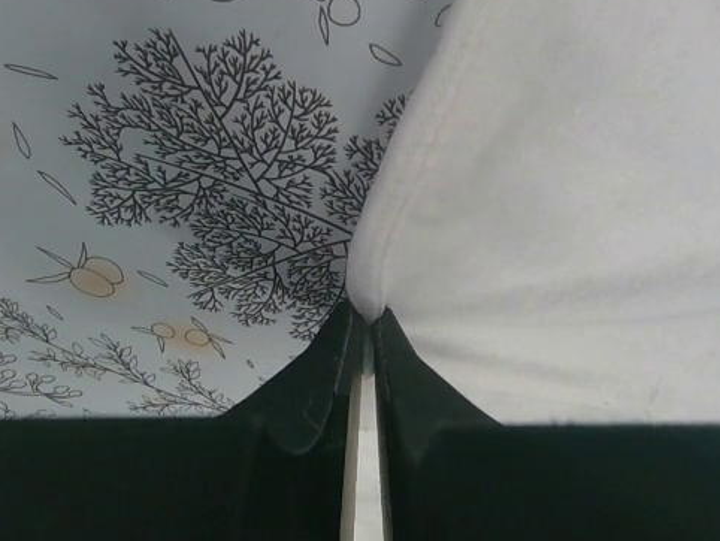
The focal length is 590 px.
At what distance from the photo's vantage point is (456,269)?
13.7cm

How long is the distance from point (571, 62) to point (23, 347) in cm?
15.8

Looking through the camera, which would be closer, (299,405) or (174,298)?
(299,405)

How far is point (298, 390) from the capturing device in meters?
0.090

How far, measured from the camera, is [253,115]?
113 mm

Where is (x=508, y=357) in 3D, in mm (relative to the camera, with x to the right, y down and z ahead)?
(40, 24, 159)

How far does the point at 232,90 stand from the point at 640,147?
80mm

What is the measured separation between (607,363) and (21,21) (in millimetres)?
156

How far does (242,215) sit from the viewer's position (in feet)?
0.427

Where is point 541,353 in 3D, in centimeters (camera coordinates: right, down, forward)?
(4.9, 2.2, 15.7)

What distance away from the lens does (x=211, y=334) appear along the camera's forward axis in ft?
0.520

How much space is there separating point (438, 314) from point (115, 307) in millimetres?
83

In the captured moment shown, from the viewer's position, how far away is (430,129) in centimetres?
11.3

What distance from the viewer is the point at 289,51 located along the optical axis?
104mm

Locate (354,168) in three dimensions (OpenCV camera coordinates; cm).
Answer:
(-0.1, -2.1, 12.0)

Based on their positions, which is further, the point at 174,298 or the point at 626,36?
the point at 174,298

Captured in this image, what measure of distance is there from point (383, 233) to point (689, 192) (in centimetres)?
6.5

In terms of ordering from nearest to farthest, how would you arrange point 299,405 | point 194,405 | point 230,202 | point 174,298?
point 299,405 → point 230,202 → point 174,298 → point 194,405

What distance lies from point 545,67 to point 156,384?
0.452 ft

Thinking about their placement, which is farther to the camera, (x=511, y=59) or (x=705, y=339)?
(x=705, y=339)

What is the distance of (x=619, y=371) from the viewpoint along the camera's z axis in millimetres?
162

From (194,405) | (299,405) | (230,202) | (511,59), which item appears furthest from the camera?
(194,405)

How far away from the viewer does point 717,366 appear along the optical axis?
160 millimetres
